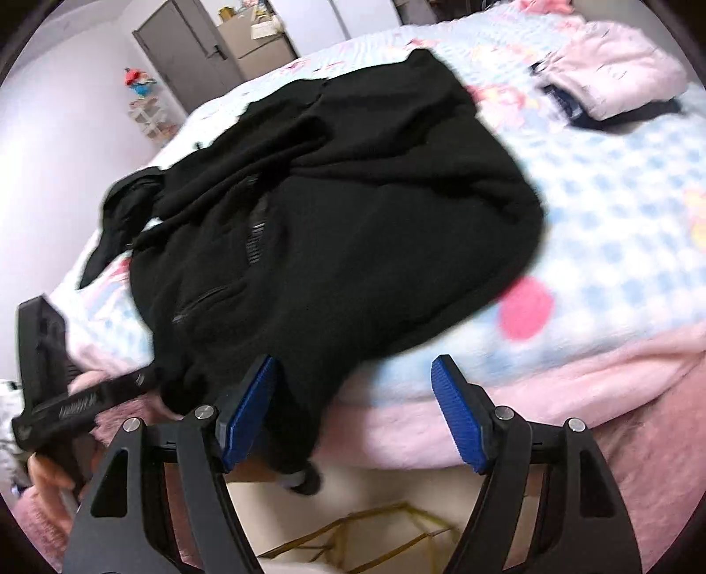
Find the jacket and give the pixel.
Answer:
(353, 220)

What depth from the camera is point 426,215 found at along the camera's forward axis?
0.491 feet

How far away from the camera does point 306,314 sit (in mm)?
128

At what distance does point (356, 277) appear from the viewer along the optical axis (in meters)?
0.135

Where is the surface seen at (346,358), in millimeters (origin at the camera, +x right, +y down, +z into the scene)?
(-3, 33, 124)

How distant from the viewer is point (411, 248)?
0.463ft

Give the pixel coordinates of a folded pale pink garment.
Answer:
(609, 88)

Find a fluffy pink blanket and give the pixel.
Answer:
[574, 397]

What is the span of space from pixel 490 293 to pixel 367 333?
68 millimetres

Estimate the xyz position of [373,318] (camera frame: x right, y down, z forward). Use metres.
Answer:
(0.010, 0.015, 0.128)

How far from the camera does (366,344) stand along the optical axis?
128 millimetres

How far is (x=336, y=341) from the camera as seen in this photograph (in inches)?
4.83

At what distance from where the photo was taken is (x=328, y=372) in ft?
0.392

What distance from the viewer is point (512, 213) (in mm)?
140
